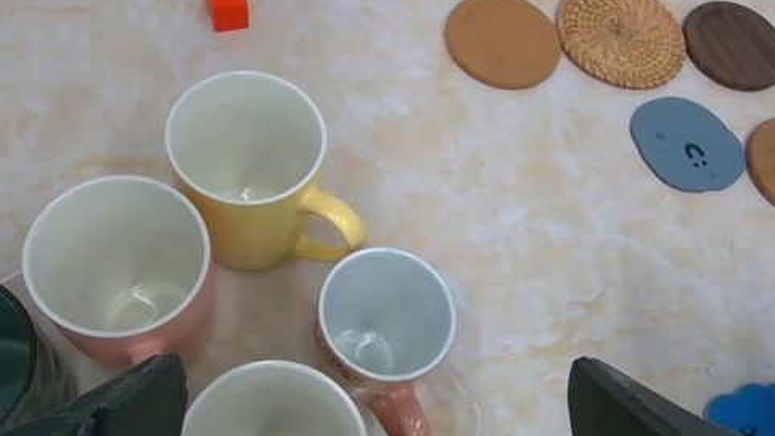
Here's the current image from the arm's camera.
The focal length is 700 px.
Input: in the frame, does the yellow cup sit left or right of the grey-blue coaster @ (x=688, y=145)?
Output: left
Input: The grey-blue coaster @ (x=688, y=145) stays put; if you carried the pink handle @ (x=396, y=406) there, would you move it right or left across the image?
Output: right
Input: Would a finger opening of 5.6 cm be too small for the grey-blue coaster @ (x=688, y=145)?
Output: Yes
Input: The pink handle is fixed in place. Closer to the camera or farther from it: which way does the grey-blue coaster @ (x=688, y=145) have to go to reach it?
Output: closer
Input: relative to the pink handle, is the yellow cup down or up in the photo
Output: up
